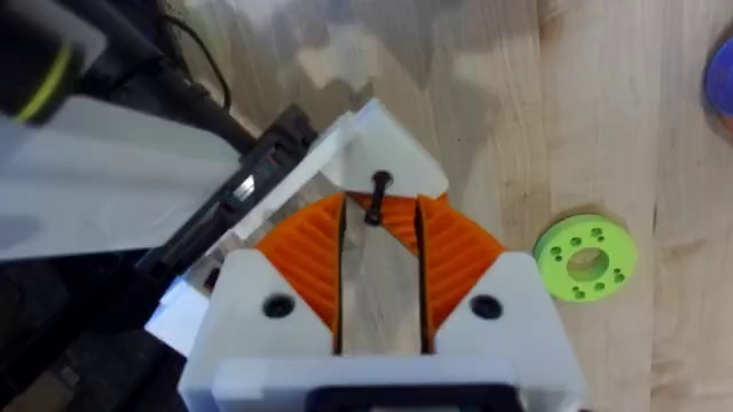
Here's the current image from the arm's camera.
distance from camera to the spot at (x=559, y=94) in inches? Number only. 13.7
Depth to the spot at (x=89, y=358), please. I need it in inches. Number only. 63.0
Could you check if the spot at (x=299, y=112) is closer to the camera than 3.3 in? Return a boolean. False
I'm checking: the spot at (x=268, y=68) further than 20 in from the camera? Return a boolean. False
